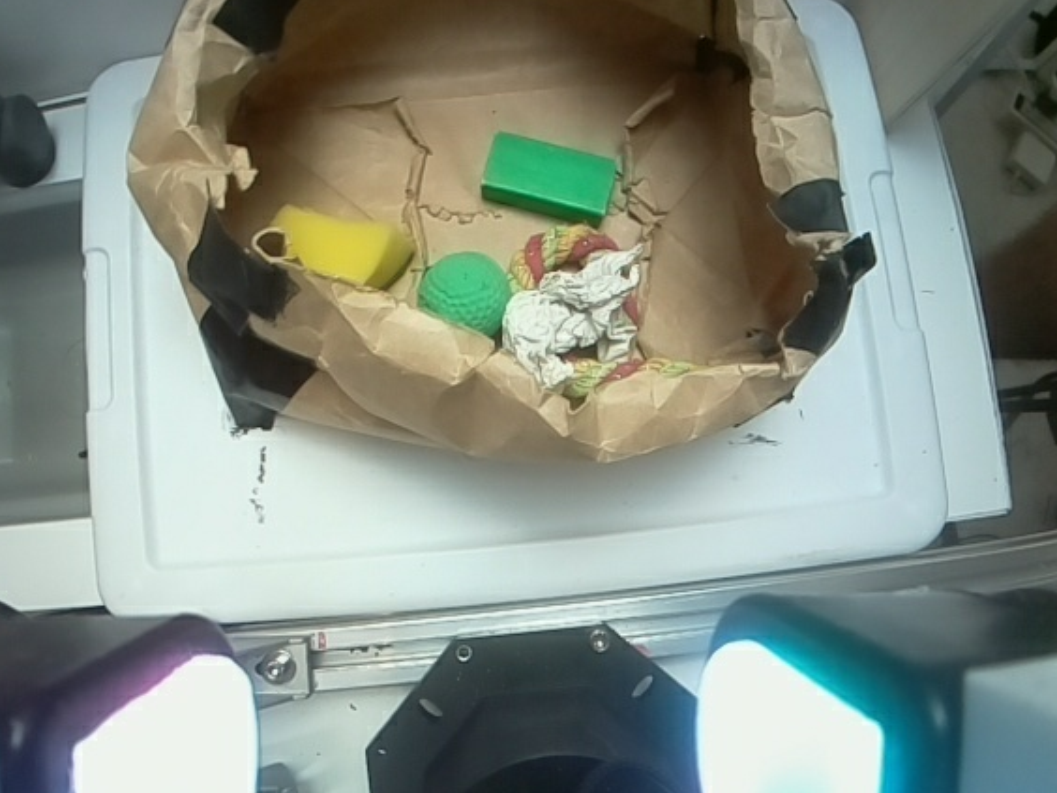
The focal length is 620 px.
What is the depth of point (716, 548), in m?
0.290
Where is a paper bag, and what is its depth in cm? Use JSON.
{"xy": [357, 379], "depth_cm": 20.8}
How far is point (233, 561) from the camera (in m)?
0.293
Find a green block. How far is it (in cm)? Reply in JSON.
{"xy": [550, 175], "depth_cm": 29.2}
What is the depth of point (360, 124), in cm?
31.0
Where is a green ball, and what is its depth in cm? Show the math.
Location: (465, 291)
Edges: (423, 272), (506, 303)
Apparent size = sqrt((506 - 423)**2 + (303 - 272)**2) = 89 px
Real size ~ 3.9 cm
Distance from the camera = focal length * real size / apparent size = 620 * 3.9 / 89 = 27.2 cm
